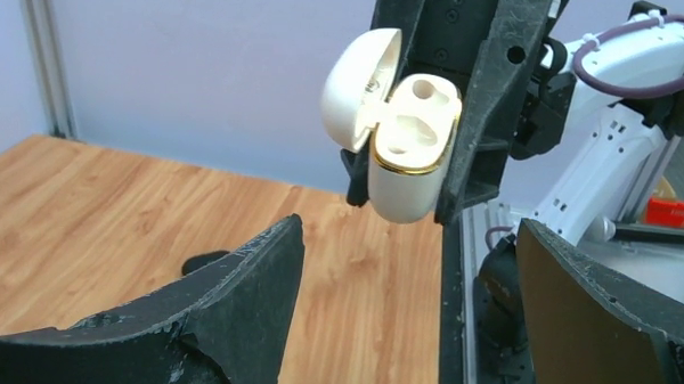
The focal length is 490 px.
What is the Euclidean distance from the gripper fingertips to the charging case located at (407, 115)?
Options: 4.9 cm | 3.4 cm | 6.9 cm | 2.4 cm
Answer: 3.4 cm
